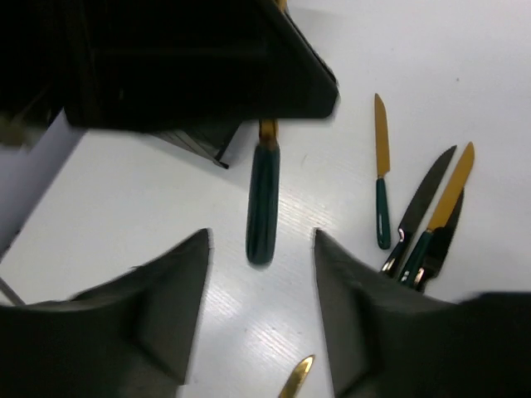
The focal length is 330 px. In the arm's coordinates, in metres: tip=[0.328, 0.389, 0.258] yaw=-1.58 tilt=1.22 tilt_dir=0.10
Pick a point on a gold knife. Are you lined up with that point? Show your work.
Gold knife: pixel (410, 274)
Spot straight below the gripper: (265, 240)
Error right in the picture ≈ 0.080 m
Error up in the picture ≈ 0.004 m
Picture right, in the arm's axes = (cos(yaw), sin(yaw)) = (cos(-1.58), sin(-1.58)) = (-0.009, -1.000)
Picture up, in the arm's axes = (-sin(yaw), cos(yaw)) = (1.000, -0.009)
Move = error right × picture right + error up × picture up = 0.080 × (-0.009, -1.000) + 0.004 × (1.000, -0.009) = (0.003, -0.080) m
Goal = tip + move = (0.328, 0.389) + (0.003, -0.080) = (0.331, 0.309) m
Distance to move = √(0.003² + (-0.080)²) = 0.080 m
Lined up (within 0.02 m)? 0.080 ≥ 0.02, so no
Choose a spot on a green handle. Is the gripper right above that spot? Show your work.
Green handle: pixel (382, 211)
Spot straight below the gripper: (265, 240)
Error right in the picture ≈ 0.059 m
Error up in the picture ≈ 0.074 m
Picture right, in the arm's axes = (cos(yaw), sin(yaw)) = (cos(-1.58), sin(-1.58)) = (-0.009, -1.000)
Picture up, in the arm's axes = (-sin(yaw), cos(yaw)) = (1.000, -0.009)
Move = error right × picture right + error up × picture up = 0.059 × (-0.009, -1.000) + 0.074 × (1.000, -0.009) = (0.073, -0.060) m
Goal = tip + move = (0.328, 0.389) + (0.073, -0.060) = (0.401, 0.329) m
Distance to move = √(0.073² + (-0.060)²) = 0.094 m
Lined up (within 0.02 m)? 0.094 ≥ 0.02, so no
